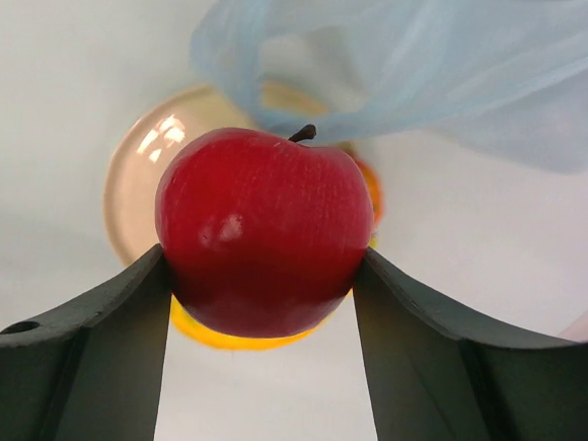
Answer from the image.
A gripper closing on the red apple needs an opening of about 7 centimetres.
Of the two, the red apple and the tan plate, the farther is the tan plate.
